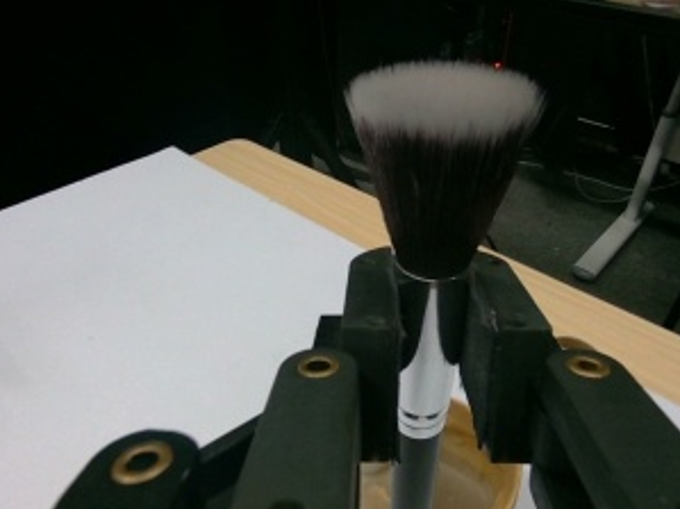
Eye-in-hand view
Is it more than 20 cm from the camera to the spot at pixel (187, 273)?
Yes.
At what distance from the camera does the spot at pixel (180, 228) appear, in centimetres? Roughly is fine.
52 cm.
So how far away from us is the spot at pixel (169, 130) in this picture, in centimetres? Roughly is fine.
127 cm.
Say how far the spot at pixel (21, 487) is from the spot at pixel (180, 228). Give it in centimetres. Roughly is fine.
27 cm.
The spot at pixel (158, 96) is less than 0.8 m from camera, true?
No.
